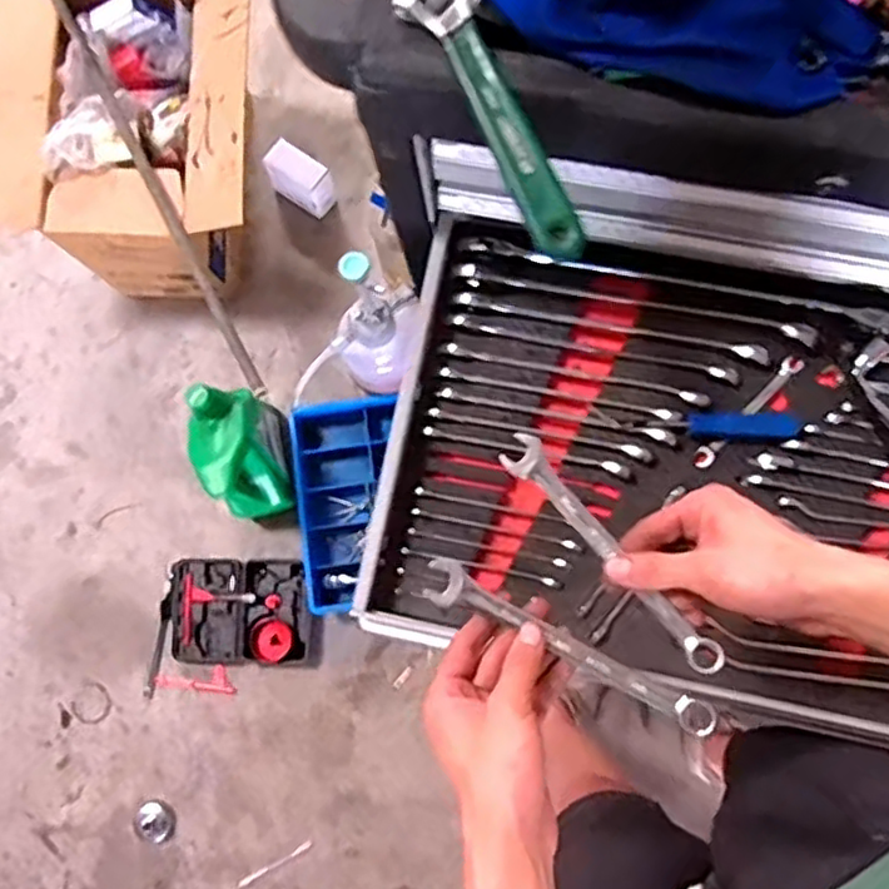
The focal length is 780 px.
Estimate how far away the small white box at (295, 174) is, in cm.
156.5
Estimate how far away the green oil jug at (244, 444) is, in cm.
137.3
